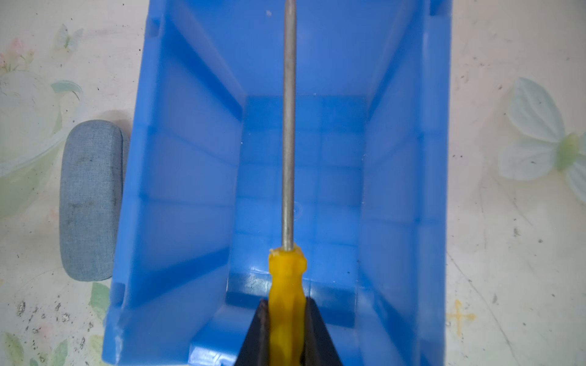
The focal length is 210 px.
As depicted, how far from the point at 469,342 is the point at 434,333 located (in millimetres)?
147

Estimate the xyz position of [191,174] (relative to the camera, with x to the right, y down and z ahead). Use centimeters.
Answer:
(-6.6, -1.1, 14.2)

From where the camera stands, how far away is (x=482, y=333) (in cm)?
16.8

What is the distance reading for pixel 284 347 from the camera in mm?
72

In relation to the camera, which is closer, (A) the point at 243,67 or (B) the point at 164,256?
(B) the point at 164,256

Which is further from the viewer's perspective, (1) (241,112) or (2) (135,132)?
(1) (241,112)

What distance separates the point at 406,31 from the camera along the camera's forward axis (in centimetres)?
10.7

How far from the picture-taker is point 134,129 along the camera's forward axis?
0.11m

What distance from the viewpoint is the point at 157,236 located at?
0.384ft

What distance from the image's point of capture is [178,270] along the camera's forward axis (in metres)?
0.13

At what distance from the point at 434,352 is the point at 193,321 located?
0.15 meters

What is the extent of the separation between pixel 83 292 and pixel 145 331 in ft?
0.69

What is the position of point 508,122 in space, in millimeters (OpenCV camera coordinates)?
(189, -57, 176)

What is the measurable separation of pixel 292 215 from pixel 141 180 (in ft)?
0.27

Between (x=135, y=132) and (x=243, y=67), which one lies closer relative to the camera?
(x=135, y=132)

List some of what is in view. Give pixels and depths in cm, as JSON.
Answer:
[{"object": "bin", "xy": [189, 159], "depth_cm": 14.0}]

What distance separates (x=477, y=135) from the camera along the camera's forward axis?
0.590 ft

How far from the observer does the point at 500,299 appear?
168 millimetres
